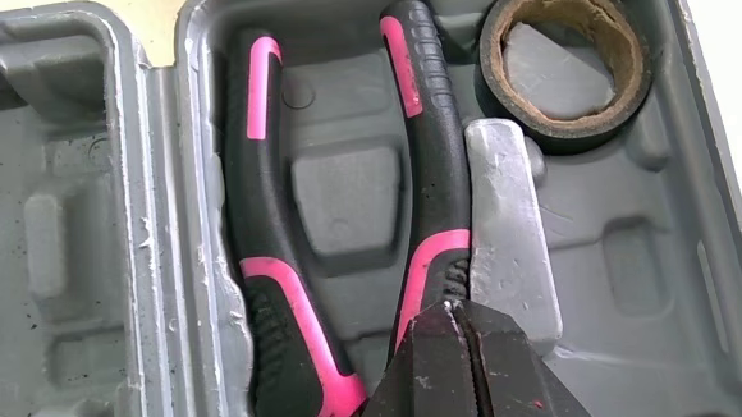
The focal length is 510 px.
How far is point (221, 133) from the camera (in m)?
0.118
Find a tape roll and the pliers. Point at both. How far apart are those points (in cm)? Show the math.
Tape roll: pixel (567, 51), depth ≈ 12.5 cm
Pliers: pixel (275, 291), depth ≈ 10.9 cm
Offset across the image ≈ 9.1 cm
Depth offset = 12.5 - 10.9 = 1.6 cm
Straight-line distance = √(offset across the image² + depth offset²) = √(9.1² + 1.6²) = 9.2 cm
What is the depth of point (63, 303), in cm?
11.7
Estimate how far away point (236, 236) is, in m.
0.113
